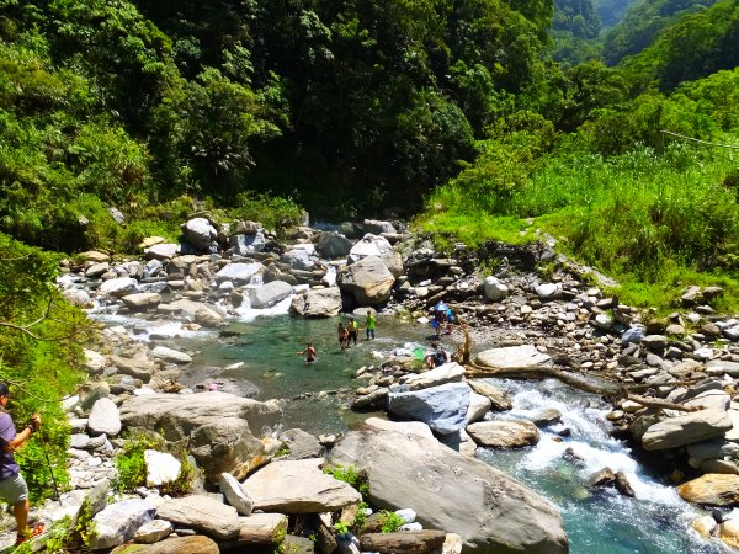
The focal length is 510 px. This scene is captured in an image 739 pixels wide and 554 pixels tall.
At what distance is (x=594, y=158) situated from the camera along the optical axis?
2623 cm

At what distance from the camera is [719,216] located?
55.1 ft

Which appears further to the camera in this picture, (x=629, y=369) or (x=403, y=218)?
(x=403, y=218)

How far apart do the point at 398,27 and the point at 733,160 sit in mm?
20738

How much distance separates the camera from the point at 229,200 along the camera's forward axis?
2672cm

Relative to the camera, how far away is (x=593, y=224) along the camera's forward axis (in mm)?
18953

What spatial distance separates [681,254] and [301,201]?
19315 mm

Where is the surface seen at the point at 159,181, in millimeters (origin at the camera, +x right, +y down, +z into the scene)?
(-10237, -4653, 24703)

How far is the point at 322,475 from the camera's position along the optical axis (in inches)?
263

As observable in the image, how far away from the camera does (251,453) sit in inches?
275

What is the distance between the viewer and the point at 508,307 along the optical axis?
17.5 m

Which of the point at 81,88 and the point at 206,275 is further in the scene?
the point at 81,88

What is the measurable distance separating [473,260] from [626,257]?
18.0ft

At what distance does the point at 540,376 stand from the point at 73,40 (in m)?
27.0

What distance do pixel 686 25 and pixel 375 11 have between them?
42810 mm

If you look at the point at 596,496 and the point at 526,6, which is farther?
the point at 526,6

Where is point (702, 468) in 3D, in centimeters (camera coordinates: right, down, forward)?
(568, 326, 863)

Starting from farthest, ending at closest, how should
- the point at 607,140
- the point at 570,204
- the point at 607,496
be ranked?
the point at 607,140 > the point at 570,204 > the point at 607,496

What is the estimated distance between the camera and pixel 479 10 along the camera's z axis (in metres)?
40.8

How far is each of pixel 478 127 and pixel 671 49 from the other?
1371 inches

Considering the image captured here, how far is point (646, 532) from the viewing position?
7676mm

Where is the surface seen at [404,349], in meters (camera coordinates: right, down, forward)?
(1.03, 2.11, 14.81)

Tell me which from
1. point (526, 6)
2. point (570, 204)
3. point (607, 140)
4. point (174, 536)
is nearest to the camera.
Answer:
point (174, 536)
